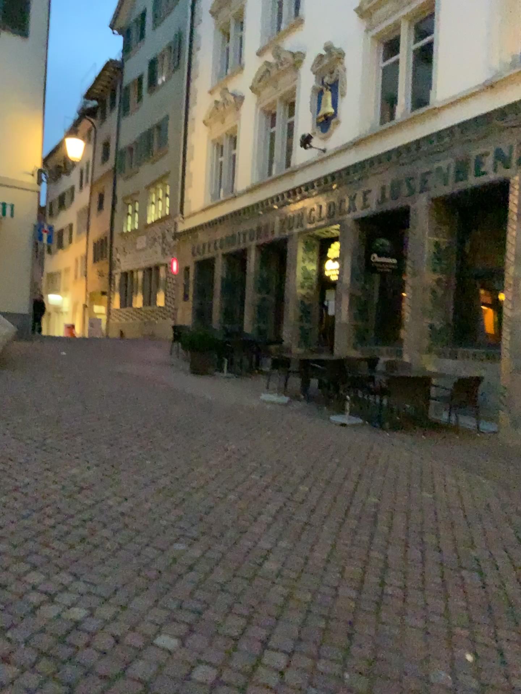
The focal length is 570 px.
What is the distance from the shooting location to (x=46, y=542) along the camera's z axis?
3012mm

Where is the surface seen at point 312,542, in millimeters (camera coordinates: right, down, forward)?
(321, 1239, 3498)

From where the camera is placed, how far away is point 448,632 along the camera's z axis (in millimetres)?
2623

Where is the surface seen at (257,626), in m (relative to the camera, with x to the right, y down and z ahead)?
(-0.01, 1.25, 2.49)

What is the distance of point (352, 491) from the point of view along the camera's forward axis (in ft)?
15.4

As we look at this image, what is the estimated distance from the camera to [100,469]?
4.28 m

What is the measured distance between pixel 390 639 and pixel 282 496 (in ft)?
6.11

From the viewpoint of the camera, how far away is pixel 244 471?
15.7 ft

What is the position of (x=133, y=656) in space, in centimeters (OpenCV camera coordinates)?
(-48, 120, 217)

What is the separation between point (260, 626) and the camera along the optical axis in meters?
2.49

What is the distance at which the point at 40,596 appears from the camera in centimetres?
249

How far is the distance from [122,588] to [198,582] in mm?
369

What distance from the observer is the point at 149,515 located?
3.56 meters

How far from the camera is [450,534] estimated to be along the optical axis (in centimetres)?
391
